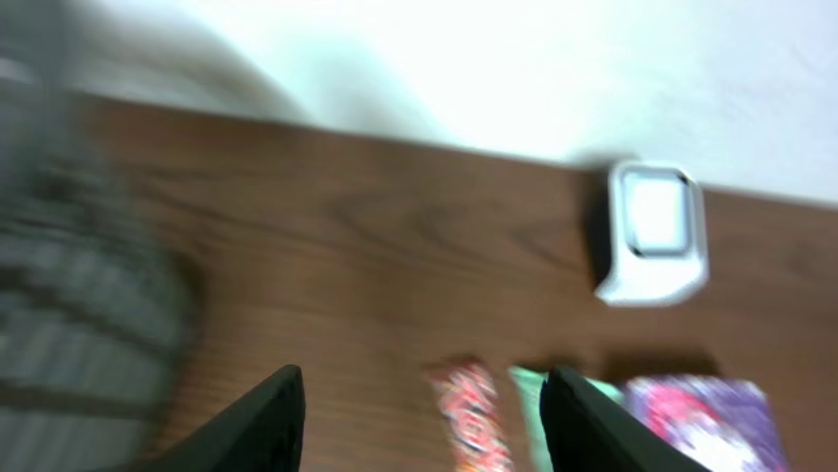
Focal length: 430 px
**Question:** What's the left/right, up/down, in/out move that gets the jaws onto the purple packet @ (705,412)? A rough figure will do.
**Answer:** 9 inches to the right, 8 inches down, 7 inches forward

**Question:** How far away from the fingertips is the pale green packet @ (528,379)? A rough figure will do.
**Answer:** 13 inches

